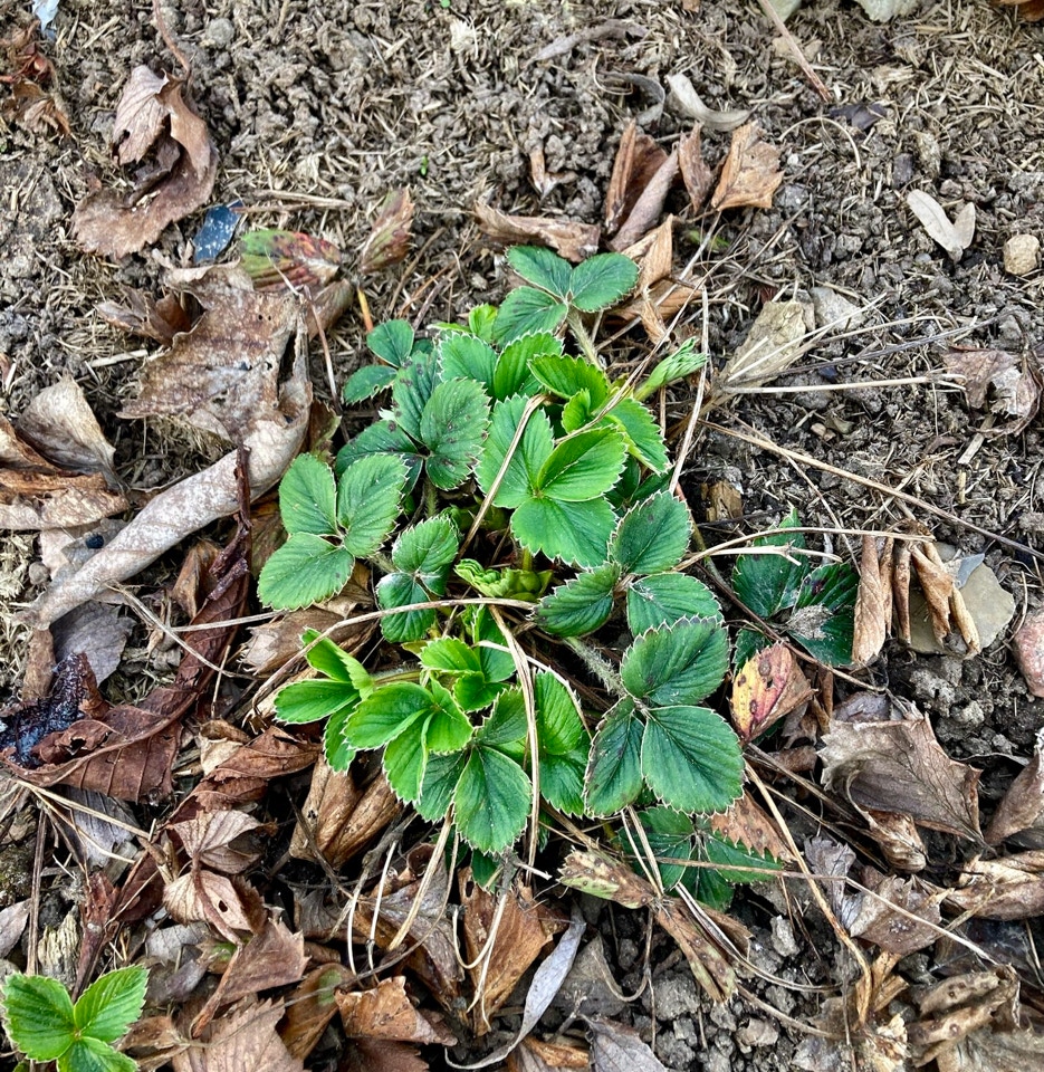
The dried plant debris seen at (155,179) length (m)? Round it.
0.08 m.
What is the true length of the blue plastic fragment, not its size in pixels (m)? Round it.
0.03 m.
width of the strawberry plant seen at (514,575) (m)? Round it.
0.19 m.
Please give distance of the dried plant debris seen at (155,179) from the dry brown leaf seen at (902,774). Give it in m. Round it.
0.38 m.
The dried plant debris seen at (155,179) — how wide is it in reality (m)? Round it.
0.05 m.
